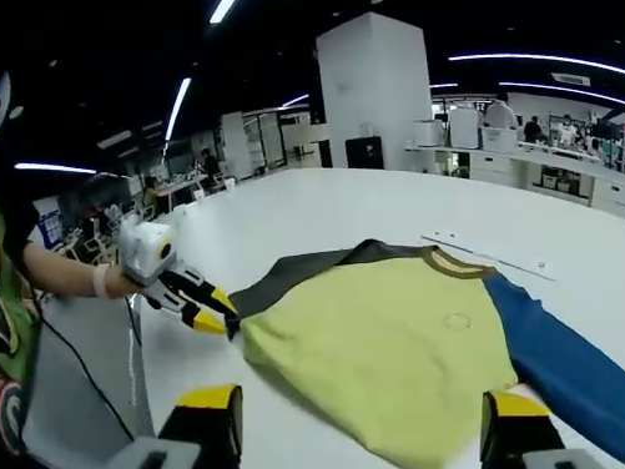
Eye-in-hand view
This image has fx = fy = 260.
Where along the depth axis is the thin white strip at (493,258), counting from the camera?
(1) 38.8 centimeters
(2) 24.3 centimeters
Answer: (1)
Where along the depth axis is the white table at (318,206), counting from the camera?
(1) 86.3 centimeters
(2) 745.5 centimeters
(3) 363.3 centimeters
(4) 177.1 centimeters
Answer: (1)
Where along the depth axis is point (487,95), counting from the camera?
(1) 676.2 centimeters
(2) 299.9 centimeters
(3) 1015.3 centimeters
(4) 450.3 centimeters
Answer: (4)
Where along the depth axis is point (576,311), counting from the camera?
(1) 21.5 centimeters
(2) 39.1 centimeters
Answer: (1)
Where along the depth axis is point (553,126), counting from the camera?
(1) 184.8 centimeters
(2) 361.2 centimeters
Answer: (2)
Where along the depth axis is point (404,114), counting from the camera?
(1) 134.6 centimeters
(2) 553.4 centimeters
(3) 273.0 centimeters
(4) 1121.9 centimeters
Answer: (3)
Is point (212,326) located more distant from the camera compared to point (423,419)?
(1) No
(2) Yes
Answer: (2)
How far away does point (555,258) sit from the point where this was shot?
(1) 33.6 centimeters
(2) 56.4 centimeters
Answer: (1)
